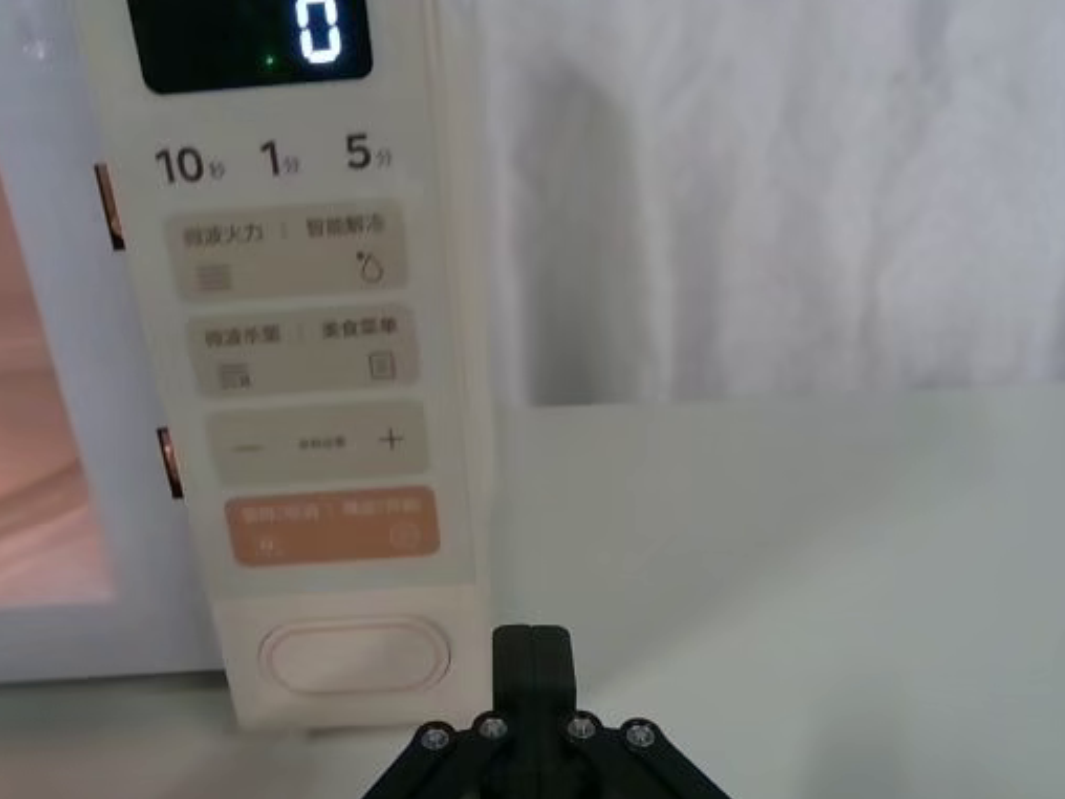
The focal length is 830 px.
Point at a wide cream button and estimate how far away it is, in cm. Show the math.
Pixel: (359, 655)
Endpoints: (265, 663), (449, 650)
Span in the image = √((449 - 265)² + (663 - 650)²) = 184 px
Physical span ≈ 5.7 cm
Depth = focal length × physical span / span in the image = 830 × 5.7 / 184 = 25.7 cm
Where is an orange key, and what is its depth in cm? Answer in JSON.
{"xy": [334, 525], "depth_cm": 23.4}
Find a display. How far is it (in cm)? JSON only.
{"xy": [250, 26], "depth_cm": 18.5}
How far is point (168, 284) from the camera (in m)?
0.21
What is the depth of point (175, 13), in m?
0.18
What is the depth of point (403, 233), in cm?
20.4
